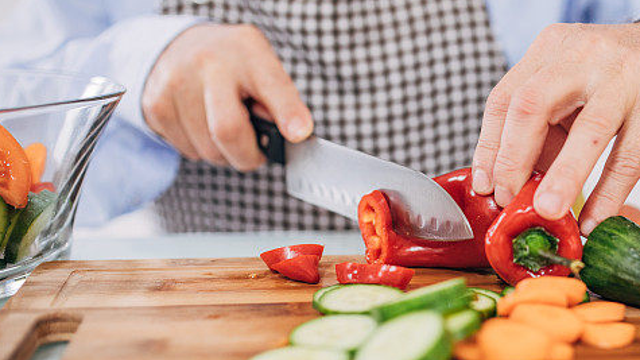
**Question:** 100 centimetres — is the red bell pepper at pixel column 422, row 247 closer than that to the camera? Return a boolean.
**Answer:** true

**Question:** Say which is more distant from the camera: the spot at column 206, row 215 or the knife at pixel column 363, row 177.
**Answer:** the spot at column 206, row 215

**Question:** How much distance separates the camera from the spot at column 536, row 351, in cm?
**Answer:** ~59.5 centimetres

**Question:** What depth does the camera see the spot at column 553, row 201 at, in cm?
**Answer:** ~68.2 centimetres

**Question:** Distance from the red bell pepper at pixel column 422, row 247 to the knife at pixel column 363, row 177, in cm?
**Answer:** ~7.0 centimetres

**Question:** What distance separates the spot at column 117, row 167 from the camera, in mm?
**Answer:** ~1007 millimetres

